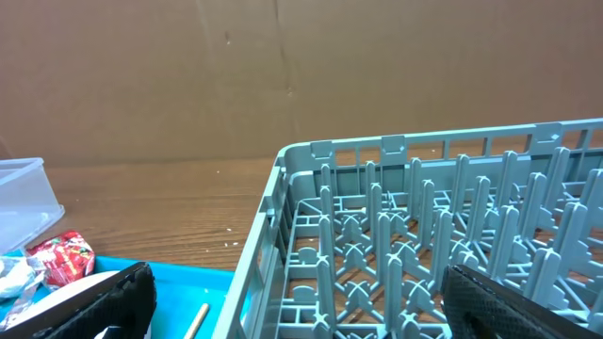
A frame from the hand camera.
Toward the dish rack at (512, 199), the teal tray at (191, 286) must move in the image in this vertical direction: up.
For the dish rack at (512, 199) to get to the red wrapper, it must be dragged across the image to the left.
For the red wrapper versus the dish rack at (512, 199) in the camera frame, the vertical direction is down.
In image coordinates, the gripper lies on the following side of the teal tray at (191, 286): right.
